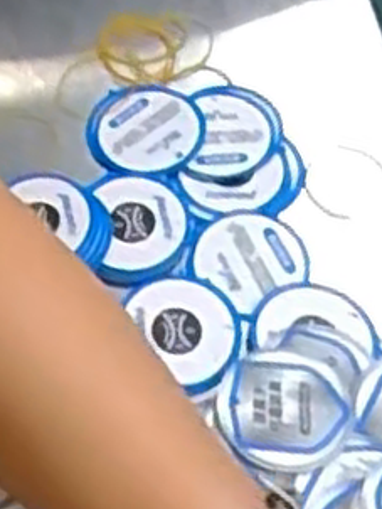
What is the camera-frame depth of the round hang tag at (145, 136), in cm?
51.3
